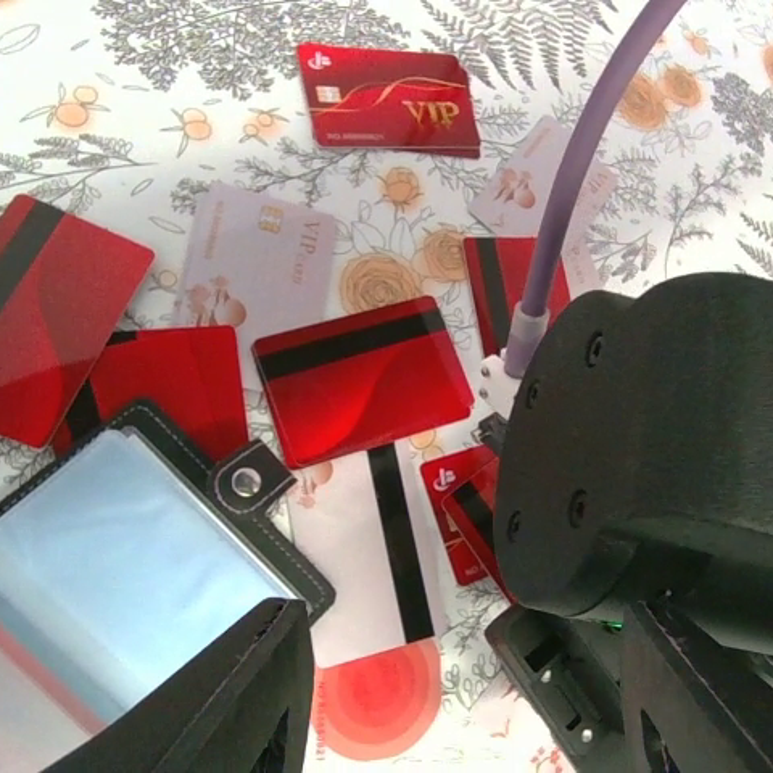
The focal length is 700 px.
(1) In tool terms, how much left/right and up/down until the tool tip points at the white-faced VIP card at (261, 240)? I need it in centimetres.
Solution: Left 8.7 centimeters and up 0.3 centimeters
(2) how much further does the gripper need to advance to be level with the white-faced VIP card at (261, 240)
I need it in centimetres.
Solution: 21.7 centimeters
